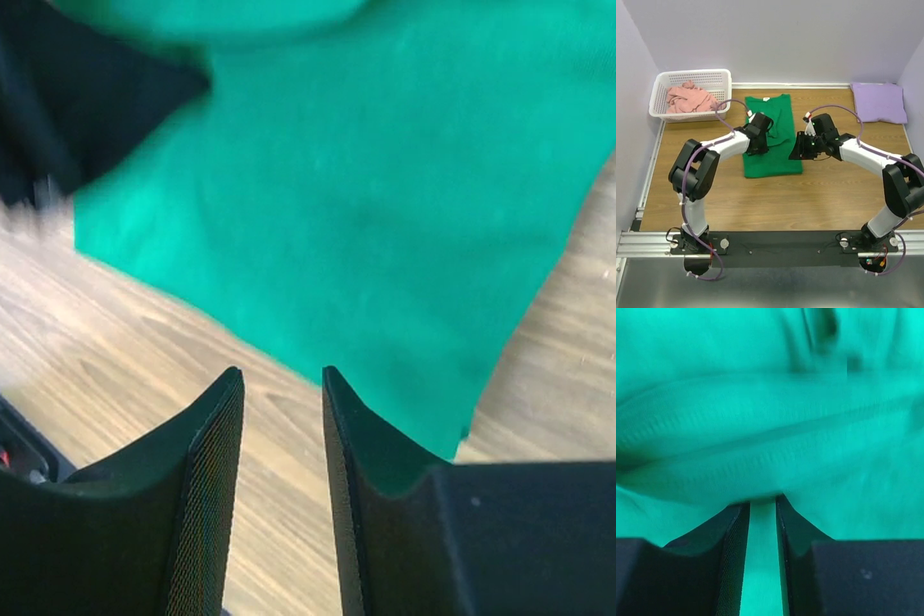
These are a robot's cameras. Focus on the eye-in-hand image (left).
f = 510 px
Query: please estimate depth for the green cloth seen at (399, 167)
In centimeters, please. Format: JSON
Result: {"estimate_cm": 18.6}
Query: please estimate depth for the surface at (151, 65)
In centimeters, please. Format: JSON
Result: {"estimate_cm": 19.1}
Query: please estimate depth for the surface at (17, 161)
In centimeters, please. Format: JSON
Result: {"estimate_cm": 15.7}
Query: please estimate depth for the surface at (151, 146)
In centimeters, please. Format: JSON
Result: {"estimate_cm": 25.0}
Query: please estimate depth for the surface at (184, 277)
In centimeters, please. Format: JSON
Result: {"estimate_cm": 26.7}
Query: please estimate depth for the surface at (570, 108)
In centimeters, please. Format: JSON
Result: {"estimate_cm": 15.0}
